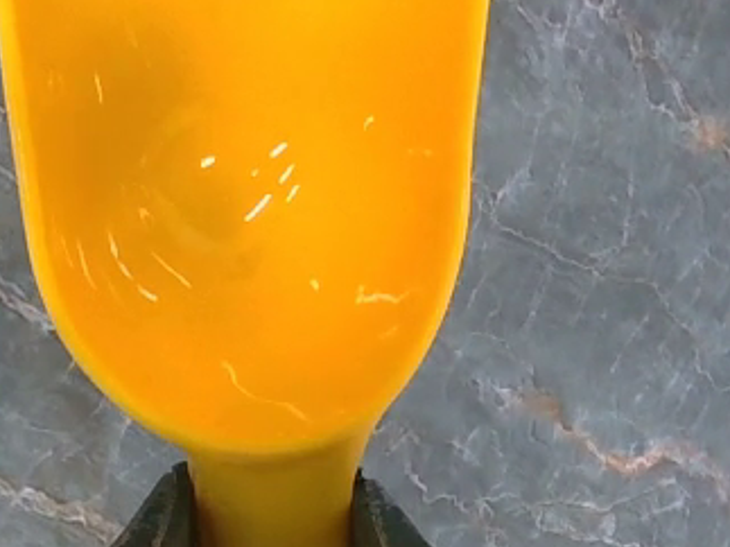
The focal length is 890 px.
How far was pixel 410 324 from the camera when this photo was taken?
12.2cm

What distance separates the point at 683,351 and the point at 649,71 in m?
0.099

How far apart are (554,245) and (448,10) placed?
160mm

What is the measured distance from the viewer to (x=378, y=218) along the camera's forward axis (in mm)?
121

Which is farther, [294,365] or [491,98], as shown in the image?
[491,98]

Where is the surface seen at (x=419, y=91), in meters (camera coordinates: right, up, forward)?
(0.007, 0.023, 0.118)

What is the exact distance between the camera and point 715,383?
0.328 m

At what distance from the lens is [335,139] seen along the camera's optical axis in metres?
0.116

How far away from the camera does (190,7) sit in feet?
0.341

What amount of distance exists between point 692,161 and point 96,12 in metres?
0.232

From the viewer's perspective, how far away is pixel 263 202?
0.115 m

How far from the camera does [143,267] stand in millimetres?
112

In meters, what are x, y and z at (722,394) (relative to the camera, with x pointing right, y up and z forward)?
(0.130, -0.045, 0.331)

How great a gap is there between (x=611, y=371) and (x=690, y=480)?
0.074 meters

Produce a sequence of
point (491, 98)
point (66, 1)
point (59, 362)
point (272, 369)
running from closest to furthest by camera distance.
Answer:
point (66, 1)
point (272, 369)
point (59, 362)
point (491, 98)

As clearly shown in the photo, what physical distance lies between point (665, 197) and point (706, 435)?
100mm

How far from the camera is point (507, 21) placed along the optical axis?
23.7 centimetres

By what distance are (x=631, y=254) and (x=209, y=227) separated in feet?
0.656

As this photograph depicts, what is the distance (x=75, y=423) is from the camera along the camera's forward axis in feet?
0.645

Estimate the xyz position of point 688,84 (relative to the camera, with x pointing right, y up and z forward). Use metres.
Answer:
(0.096, 0.056, 0.280)

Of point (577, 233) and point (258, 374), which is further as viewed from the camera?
point (577, 233)

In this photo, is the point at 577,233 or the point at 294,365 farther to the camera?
the point at 577,233

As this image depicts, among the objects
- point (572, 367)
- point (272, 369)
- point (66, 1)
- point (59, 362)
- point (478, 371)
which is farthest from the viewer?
point (572, 367)
